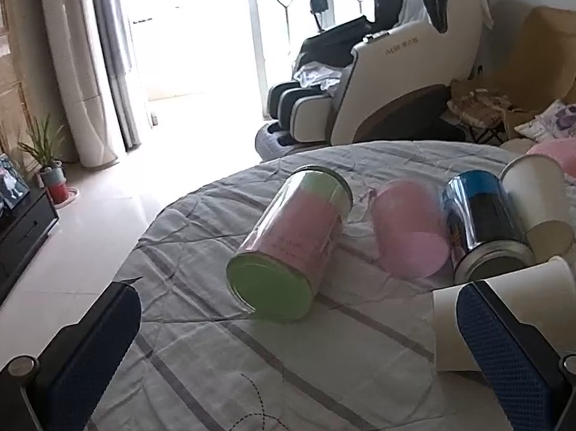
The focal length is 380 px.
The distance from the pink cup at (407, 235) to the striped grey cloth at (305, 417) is 15.5 centimeters.
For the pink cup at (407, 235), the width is 5.7 centimeters.
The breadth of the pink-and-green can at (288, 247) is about 6.1 centimeters.
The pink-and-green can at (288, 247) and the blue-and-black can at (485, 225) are 14.7 centimeters apart.
